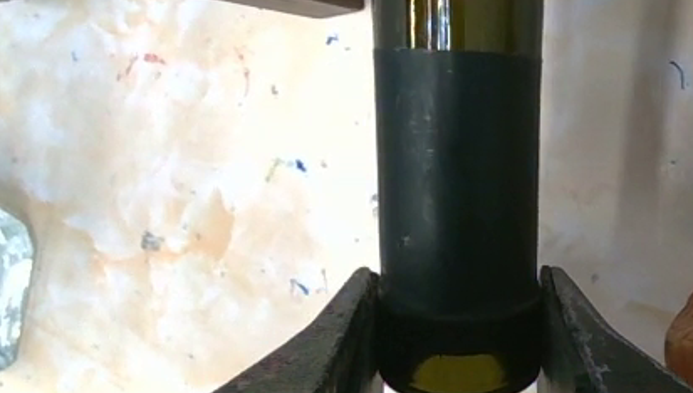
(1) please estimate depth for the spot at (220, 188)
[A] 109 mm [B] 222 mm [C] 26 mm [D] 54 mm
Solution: B
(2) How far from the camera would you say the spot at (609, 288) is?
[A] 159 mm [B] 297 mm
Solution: A
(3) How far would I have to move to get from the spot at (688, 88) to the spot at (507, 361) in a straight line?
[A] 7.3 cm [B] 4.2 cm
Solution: A
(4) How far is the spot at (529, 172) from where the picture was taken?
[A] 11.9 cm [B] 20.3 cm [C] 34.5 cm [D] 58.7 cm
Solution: A
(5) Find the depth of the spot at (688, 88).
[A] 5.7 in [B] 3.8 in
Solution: A
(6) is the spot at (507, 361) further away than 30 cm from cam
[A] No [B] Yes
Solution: A
